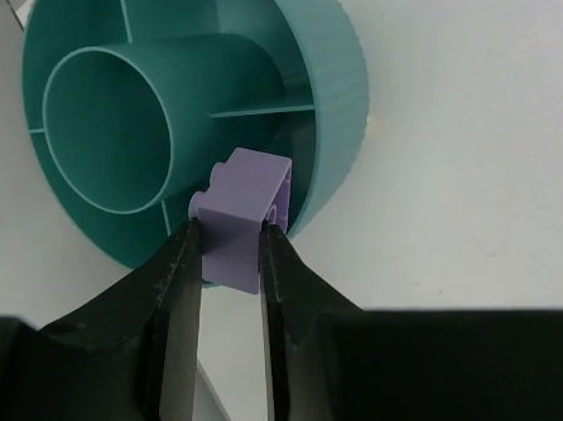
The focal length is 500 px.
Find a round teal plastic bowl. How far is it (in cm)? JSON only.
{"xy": [183, 46], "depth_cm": 19.8}
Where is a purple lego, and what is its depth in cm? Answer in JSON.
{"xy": [245, 197], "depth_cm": 14.8}
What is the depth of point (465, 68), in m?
0.227
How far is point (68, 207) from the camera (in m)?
0.239
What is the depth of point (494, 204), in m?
0.237
